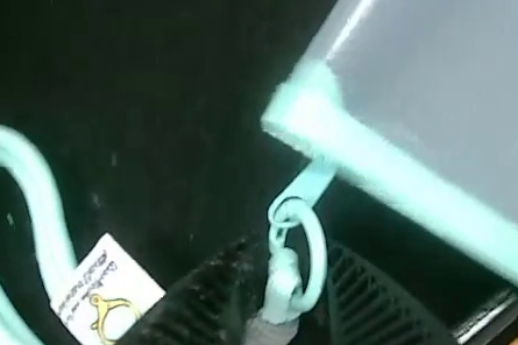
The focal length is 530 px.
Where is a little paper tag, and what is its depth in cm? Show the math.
Pixel: (110, 293)
Endpoints: (69, 329), (136, 262)
Apparent size = sqrt((136 - 69)^2 + (329 - 262)^2) = 95 px
Actual size: about 2.7 cm
Distance from the camera = focal length * actual size / apparent size = 530 * 2.7 / 95 = 15.1 cm
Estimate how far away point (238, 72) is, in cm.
15.7
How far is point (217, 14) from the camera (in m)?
0.155
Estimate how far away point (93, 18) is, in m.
0.153
